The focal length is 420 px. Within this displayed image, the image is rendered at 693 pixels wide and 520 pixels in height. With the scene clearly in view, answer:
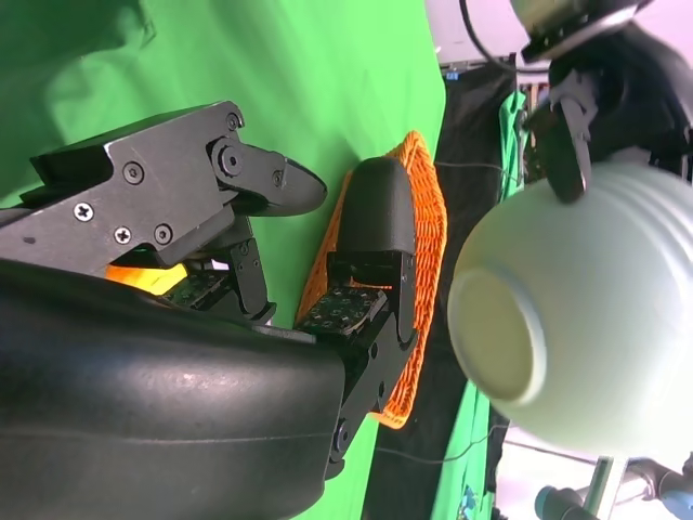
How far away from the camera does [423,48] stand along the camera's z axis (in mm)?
696

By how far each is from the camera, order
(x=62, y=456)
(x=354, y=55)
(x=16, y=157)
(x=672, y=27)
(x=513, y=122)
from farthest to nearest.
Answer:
(x=672, y=27) → (x=513, y=122) → (x=354, y=55) → (x=16, y=157) → (x=62, y=456)

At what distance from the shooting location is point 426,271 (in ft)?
1.78

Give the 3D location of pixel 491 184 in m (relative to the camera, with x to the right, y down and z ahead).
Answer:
(0.346, -0.186, 1.053)

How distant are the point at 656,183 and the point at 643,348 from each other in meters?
0.09

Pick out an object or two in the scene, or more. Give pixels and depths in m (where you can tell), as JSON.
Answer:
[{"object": "basket", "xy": [421, 249]}, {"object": "bowl", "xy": [574, 326], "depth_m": 0.204}]

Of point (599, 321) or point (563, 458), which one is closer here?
point (599, 321)

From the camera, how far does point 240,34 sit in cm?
30.7

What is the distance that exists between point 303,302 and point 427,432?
1.924 ft

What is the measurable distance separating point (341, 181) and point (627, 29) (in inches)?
11.09

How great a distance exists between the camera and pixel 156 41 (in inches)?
9.48

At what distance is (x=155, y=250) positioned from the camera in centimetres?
9.6

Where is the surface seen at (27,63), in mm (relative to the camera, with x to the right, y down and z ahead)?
(-146, -88, 187)

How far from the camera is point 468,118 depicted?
1150 mm

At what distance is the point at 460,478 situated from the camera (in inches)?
32.93

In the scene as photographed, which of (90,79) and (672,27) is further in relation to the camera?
(672,27)

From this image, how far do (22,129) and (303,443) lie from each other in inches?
7.58

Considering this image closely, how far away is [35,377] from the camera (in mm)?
58
